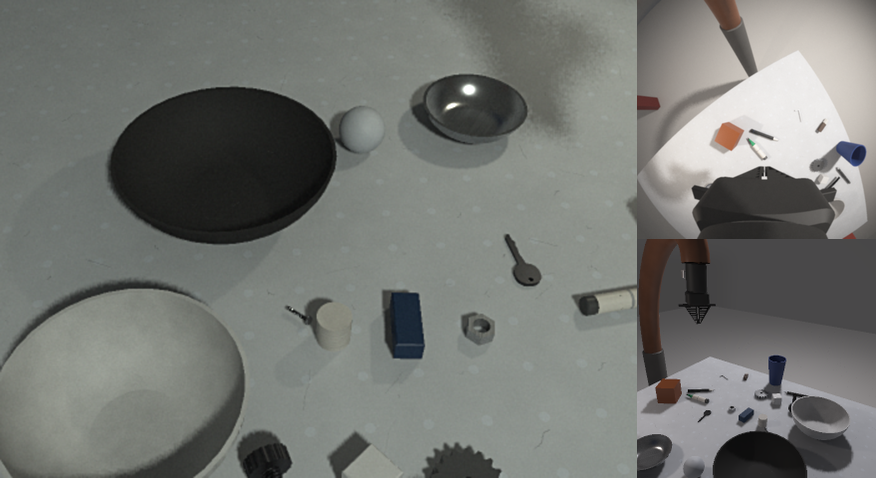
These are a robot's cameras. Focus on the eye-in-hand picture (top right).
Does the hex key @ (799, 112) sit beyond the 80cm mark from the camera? no
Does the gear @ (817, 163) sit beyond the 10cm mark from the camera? yes
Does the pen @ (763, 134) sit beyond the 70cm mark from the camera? no
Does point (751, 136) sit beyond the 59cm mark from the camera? no
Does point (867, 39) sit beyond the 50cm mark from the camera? yes
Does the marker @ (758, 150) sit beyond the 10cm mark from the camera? yes
